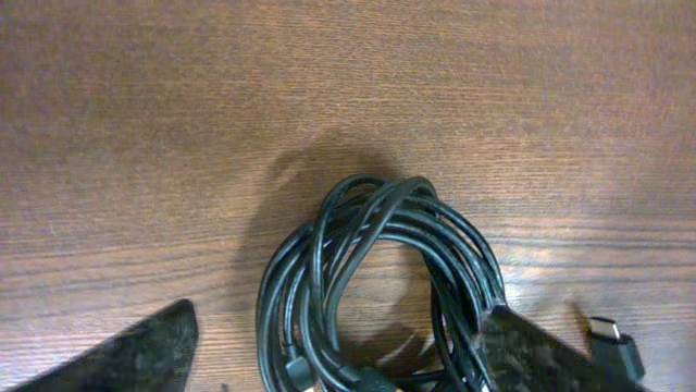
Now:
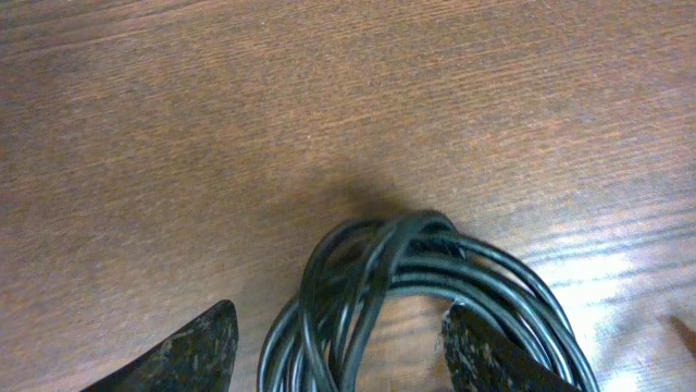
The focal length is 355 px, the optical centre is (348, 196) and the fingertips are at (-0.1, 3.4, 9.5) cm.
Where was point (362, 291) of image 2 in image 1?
[362, 228]
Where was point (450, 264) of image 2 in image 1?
[431, 221]
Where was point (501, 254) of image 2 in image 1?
[467, 224]
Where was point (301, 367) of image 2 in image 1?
[300, 278]
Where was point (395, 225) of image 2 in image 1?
[396, 185]
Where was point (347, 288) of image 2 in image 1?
[350, 223]
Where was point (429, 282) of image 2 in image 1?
[411, 233]
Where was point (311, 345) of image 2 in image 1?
[316, 259]
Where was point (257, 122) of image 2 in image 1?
[298, 82]
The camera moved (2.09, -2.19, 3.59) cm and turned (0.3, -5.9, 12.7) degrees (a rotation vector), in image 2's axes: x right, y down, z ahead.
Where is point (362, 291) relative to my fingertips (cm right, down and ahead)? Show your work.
Match in image 1: (362, 228)
Lens distortion: small
With the camera's turn undone = (362, 228) rotated by (-0.3, 5.9, -12.7) degrees = (406, 222)
Parallax in y = 222 - 291 = -69 px
Pixels from centre = 222 - 196 = 26 px
Depth = (focal length * move down - pixels from centre * move ahead) / parallax = (355 * (-2.19) - 26 * 3.59) / (-69) = (-777.45 - 93.34) / (-69) = -870.79 / (-69) = 12.6 cm
Right of the camera = (x - centre x) * depth / focal length = (362 - 348) * 12.6 / 355 = 0.5 cm
Down from the camera = (y - centre y) * depth / focal length = (291 - 196) * 12.6 / 355 = 3.4 cm
Offset = (right, down, depth) - fingertips = (0.5, 3.4, 12.6) - (-0.1, 3.4, 9.5) = (0.6, 0.0, 3.1) cm
If I closed now, would that point be between the fingertips? no
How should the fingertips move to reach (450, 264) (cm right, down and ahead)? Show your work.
Match in image 1: (431, 221)
Lens distortion: small
With the camera's turn undone = (431, 221) rotated by (-0.3, 5.9, -12.7) degrees = (474, 200)
Parallax in y = 200 - 264 = -64 px
Pixels from centre = 200 - 196 = 4 px
Depth = (focal length * move down - pixels from centre * move ahead) / parallax = (355 * (-2.19) - 4 * 3.59) / (-64) = (-777.45 - 14.36) / (-64) = -791.81 / (-64) = 12.4 cm
Right of the camera = (x - centre x) * depth / focal length = (450 - 348) * 12.4 / 355 = 3.6 cm
Down from the camera = (y - centre y) * depth / focal length = (264 - 196) * 12.4 / 355 = 2.4 cm
Offset = (right, down, depth) - fingertips = (3.6, 2.4, 12.4) - (-0.1, 3.4, 9.5) = (3.7, -1.0, 2.9) cm
If I closed now, would that point be between the fingertips? no
